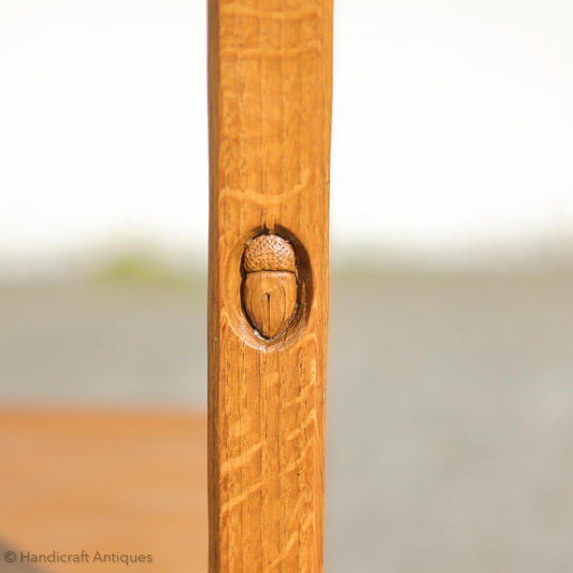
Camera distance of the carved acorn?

14.8 in.

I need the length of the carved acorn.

1.4 in.

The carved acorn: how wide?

0.7 in.

